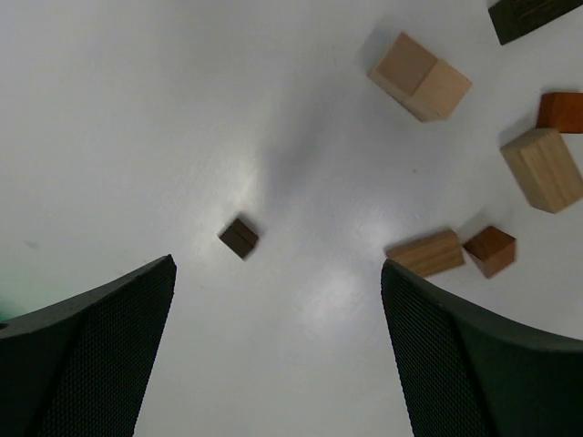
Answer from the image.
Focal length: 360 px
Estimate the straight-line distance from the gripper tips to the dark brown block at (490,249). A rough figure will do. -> The fingertips are 0.20 metres from the dark brown block at (490,249).
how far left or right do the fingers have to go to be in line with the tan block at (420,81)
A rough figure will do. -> Best guess: 0.09 metres to the right.
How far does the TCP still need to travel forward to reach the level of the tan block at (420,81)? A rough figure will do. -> Roughly 0.14 metres.
